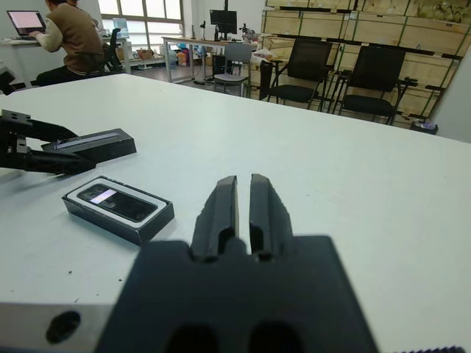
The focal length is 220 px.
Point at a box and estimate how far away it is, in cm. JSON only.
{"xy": [137, 233], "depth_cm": 19.8}
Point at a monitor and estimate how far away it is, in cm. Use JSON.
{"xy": [26, 22], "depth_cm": 201.0}
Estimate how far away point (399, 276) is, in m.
0.204
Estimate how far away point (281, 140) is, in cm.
46.4
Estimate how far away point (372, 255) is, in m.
0.222
